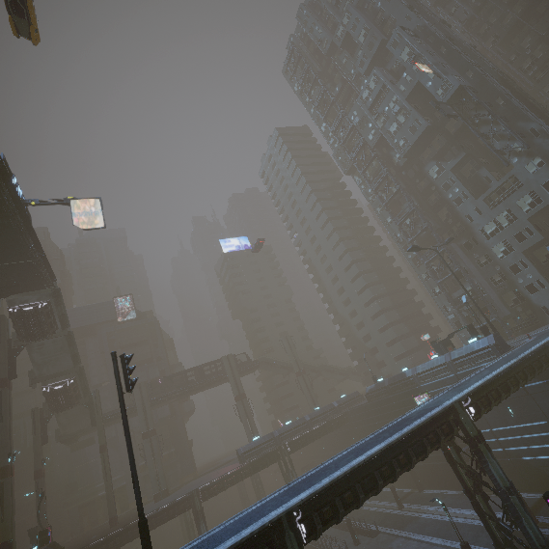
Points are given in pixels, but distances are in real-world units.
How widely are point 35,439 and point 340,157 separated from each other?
223ft

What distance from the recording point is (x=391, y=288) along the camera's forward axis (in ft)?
216

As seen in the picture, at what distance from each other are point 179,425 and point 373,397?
42.6 metres

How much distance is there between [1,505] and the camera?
101 feet

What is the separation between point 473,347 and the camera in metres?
32.9

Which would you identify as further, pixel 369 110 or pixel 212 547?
pixel 369 110

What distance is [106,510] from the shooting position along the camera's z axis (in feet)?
196

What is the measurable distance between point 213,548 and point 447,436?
48.2 ft

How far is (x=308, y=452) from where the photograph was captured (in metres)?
70.8

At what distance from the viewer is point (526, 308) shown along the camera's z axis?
1554 inches

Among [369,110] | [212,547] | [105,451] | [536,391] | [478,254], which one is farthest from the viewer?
[369,110]

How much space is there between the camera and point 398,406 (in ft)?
142

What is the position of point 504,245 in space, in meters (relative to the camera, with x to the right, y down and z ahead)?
(30.85, -3.97, 40.32)

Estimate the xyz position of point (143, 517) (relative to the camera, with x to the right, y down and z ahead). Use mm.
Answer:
(-6247, 11614, 15511)

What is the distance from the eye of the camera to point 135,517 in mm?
41337

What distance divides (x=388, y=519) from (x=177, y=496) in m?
27.5

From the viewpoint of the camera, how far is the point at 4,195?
81.5 ft

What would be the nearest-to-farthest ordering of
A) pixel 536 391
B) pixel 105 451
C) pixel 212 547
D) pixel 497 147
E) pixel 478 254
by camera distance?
pixel 212 547 < pixel 536 391 < pixel 497 147 < pixel 478 254 < pixel 105 451

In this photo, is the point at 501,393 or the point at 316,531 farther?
the point at 501,393

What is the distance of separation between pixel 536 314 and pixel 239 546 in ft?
143

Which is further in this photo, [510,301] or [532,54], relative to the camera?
[532,54]

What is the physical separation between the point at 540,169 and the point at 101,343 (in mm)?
84471

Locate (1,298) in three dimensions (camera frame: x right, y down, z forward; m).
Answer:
(-30.54, 2.59, 35.71)
